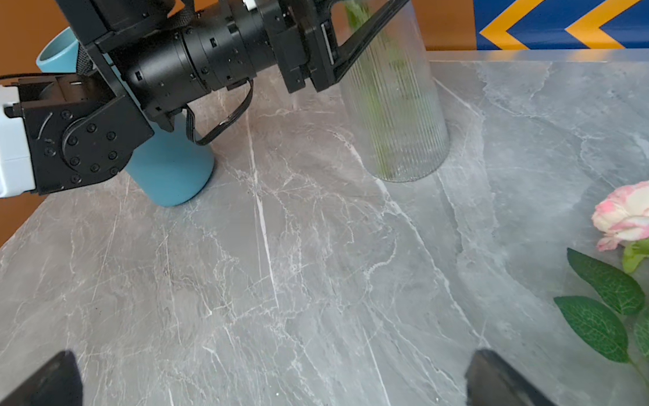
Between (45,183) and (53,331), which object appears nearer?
(45,183)

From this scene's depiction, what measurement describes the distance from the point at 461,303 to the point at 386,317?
56 mm

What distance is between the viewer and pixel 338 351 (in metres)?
0.324

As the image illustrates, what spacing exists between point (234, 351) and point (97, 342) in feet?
0.546

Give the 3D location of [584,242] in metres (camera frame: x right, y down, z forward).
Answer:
(0.184, 0.024, 0.316)

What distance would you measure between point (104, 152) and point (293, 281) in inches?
7.82

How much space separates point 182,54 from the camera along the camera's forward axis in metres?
0.248

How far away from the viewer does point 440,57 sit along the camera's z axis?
1.580 feet

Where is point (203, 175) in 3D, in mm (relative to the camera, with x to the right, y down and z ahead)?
(-152, -33, 471)

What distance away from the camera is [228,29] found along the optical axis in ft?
0.807

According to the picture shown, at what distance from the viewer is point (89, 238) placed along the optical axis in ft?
1.657

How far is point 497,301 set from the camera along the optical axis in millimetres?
310

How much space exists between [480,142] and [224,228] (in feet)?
0.906

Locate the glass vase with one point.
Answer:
(392, 97)

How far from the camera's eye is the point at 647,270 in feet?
0.971

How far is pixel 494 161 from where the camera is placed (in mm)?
374

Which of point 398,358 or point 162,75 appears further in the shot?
point 398,358

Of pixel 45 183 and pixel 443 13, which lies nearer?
pixel 45 183
